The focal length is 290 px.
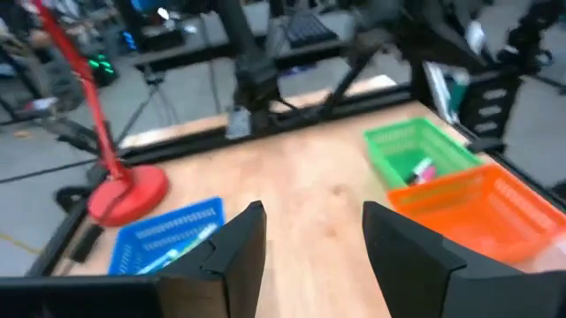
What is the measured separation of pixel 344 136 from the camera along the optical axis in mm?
589

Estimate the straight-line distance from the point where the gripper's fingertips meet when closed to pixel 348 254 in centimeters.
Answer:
29.2

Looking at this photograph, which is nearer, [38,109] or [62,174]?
[62,174]

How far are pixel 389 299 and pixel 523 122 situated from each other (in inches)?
87.26

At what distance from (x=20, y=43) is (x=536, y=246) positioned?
16.243ft

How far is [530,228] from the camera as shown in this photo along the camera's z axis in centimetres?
32.7

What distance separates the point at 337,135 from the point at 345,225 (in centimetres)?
23.8

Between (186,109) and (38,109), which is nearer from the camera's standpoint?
(186,109)

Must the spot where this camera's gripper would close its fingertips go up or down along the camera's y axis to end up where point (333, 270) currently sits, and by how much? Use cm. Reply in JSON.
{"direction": "down", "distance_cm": 11.8}

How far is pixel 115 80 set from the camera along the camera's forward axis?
4.423m

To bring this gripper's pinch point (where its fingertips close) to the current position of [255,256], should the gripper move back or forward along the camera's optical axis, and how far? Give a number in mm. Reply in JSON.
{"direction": "back", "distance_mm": 26}

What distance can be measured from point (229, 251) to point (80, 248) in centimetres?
50.4

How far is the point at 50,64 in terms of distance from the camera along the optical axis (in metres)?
3.778

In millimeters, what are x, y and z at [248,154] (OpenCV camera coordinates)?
(-77, -17, 608)

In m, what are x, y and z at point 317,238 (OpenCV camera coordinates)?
(0.045, 0.107, 0.404)

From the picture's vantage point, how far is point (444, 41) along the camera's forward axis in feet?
0.875

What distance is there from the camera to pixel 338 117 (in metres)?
0.644

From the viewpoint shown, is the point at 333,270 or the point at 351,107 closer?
the point at 333,270

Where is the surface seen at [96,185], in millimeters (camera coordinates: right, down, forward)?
(-385, 49, 580)

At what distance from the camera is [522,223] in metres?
0.336

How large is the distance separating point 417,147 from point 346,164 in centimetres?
12.8

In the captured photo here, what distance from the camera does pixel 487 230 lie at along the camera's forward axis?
35.9cm

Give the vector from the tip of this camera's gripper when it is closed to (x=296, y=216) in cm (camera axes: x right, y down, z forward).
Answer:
(0.8, 6.6, 33.3)

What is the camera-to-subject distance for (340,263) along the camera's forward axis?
0.365 metres

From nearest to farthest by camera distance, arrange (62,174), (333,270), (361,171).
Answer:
1. (333,270)
2. (361,171)
3. (62,174)

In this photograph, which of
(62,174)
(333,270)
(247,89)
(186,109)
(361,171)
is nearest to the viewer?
(333,270)

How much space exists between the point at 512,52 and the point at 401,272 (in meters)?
0.778
